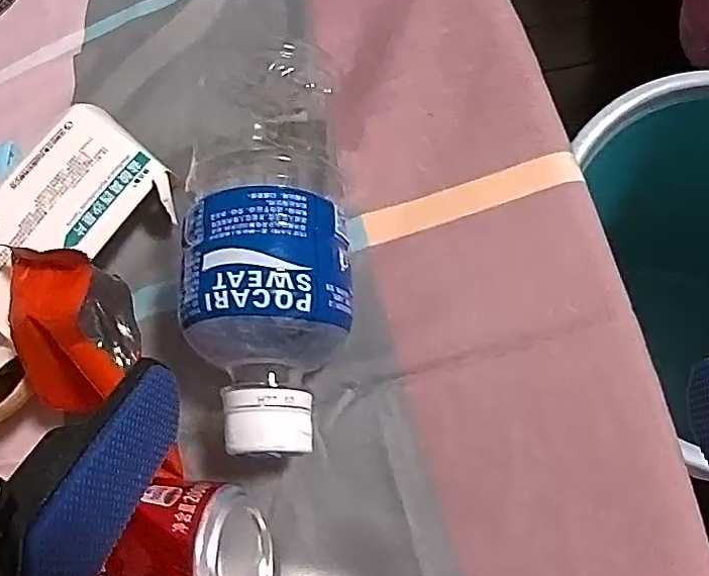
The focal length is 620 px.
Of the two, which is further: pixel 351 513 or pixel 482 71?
pixel 482 71

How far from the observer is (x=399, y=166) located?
273 millimetres

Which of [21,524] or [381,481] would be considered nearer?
[21,524]

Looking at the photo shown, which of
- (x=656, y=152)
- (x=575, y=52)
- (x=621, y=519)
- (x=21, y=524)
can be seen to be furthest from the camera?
(x=575, y=52)

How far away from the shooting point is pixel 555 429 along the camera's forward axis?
0.220m

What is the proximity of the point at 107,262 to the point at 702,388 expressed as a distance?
0.878ft

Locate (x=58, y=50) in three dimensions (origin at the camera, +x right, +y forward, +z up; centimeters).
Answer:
(-20.6, 36.5, 15.1)

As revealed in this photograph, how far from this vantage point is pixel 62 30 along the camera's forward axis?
37.3cm

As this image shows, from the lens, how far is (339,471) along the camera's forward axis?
0.232m

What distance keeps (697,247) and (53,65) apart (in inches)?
19.53

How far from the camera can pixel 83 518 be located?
3.29 inches

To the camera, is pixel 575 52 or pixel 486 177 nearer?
pixel 486 177

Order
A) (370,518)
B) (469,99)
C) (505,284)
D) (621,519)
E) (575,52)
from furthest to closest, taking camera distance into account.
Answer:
(575,52) > (469,99) > (505,284) > (370,518) > (621,519)

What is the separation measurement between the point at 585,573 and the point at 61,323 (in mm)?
202

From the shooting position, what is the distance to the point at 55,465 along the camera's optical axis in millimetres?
83

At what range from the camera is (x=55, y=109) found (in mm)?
341

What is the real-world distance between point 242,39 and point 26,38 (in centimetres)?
19.2

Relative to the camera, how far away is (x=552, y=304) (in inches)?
9.31

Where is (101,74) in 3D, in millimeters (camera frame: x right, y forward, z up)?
(-158, 342, 123)

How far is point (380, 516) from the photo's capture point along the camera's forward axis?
22.3 cm

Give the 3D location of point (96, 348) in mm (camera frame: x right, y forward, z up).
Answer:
(-90, 203, -23)

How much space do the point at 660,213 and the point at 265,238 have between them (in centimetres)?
34.3

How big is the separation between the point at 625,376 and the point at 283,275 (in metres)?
0.133
